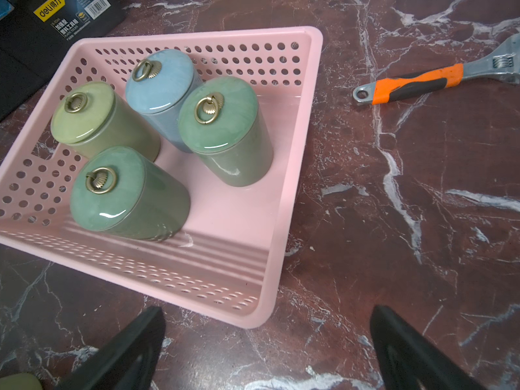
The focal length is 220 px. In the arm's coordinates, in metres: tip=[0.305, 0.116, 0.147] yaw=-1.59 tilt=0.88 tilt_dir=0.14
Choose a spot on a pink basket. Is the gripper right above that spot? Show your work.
Pink basket: at (211, 271)
Spot straight below the gripper: (293, 302)
Offset right in the picture ≈ -0.089 m
Offset up in the picture ≈ 0.028 m
Picture right, in the arm's axes = (cos(yaw), sin(yaw)) = (cos(-1.59), sin(-1.59)) = (-0.019, -1.000)
Picture up, in the arm's axes = (-sin(yaw), cos(yaw)) = (1.000, -0.019)
Move = offset right × picture right + offset up × picture up = -0.089 × (-0.019, -1.000) + 0.028 × (1.000, -0.019) = (0.030, 0.088) m
Target = tip + move = (0.305, 0.116) + (0.030, 0.088) = (0.335, 0.204) m
Length of the move = √(0.030² + 0.088²) = 0.093 m
Lined up (within 0.02 m)? 0.093 ≥ 0.02, so no
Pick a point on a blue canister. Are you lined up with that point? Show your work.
Blue canister: at (164, 79)
Spot straight below the gripper: (293, 302)
Offset right in the picture ≈ -0.114 m
Offset up in the picture ≈ 0.194 m
Picture right, in the arm's axes = (cos(yaw), sin(yaw)) = (cos(-1.59), sin(-1.59)) = (-0.019, -1.000)
Picture up, in the arm's axes = (-sin(yaw), cos(yaw)) = (1.000, -0.019)
Move = offset right × picture right + offset up × picture up = -0.114 × (-0.019, -1.000) + 0.194 × (1.000, -0.019) = (0.196, 0.110) m
Target = tip + move = (0.305, 0.116) + (0.196, 0.110) = (0.501, 0.226) m
Length of the move = √(0.196² + 0.110²) = 0.225 m
Lined up (within 0.02 m)? 0.225 ≥ 0.02, so no
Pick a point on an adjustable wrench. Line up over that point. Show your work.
Adjustable wrench: at (502, 65)
Spot straight below the gripper: (293, 302)
Offset right in the picture ≈ 0.241 m
Offset up in the picture ≈ 0.225 m
Picture right, in the arm's axes = (cos(yaw), sin(yaw)) = (cos(-1.59), sin(-1.59)) = (-0.019, -1.000)
Picture up, in the arm's axes = (-sin(yaw), cos(yaw)) = (1.000, -0.019)
Move = offset right × picture right + offset up × picture up = 0.241 × (-0.019, -1.000) + 0.225 × (1.000, -0.019) = (0.220, -0.245) m
Target = tip + move = (0.305, 0.116) + (0.220, -0.245) = (0.525, -0.129) m
Length of the move = √(0.220² + (-0.245)²) = 0.329 m
Lined up before the move (within 0.02 m)? 0.329 ≥ 0.02, so no
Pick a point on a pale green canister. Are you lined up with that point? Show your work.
Pale green canister: at (94, 122)
Spot straight below the gripper: (293, 302)
Offset right in the picture ≈ -0.194 m
Offset up in the picture ≈ 0.161 m
Picture right, in the arm's axes = (cos(yaw), sin(yaw)) = (cos(-1.59), sin(-1.59)) = (-0.019, -1.000)
Picture up, in the arm's axes = (-sin(yaw), cos(yaw)) = (1.000, -0.019)
Move = offset right × picture right + offset up × picture up = -0.194 × (-0.019, -1.000) + 0.161 × (1.000, -0.019) = (0.165, 0.191) m
Target = tip + move = (0.305, 0.116) + (0.165, 0.191) = (0.470, 0.307) m
Length of the move = √(0.165² + 0.191²) = 0.252 m
Lined up (within 0.02 m)? 0.252 ≥ 0.02, so no
